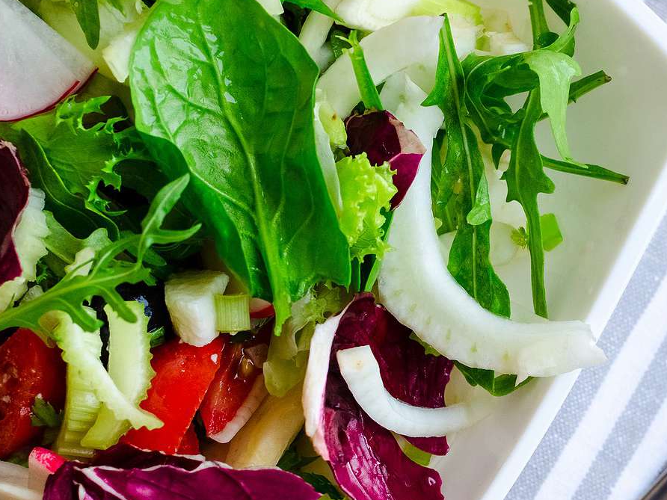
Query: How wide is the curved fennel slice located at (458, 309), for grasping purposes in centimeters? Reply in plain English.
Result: Probably around 1.4 cm.
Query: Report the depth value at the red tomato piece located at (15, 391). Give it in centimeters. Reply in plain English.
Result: The depth is 24.0 cm.
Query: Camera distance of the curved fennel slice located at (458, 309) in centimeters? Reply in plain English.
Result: 25.2 cm.
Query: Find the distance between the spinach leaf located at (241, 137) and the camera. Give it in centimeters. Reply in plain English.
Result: Around 23.6 cm.
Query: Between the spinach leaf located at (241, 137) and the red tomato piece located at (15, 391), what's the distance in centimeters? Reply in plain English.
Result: approx 7.2 cm
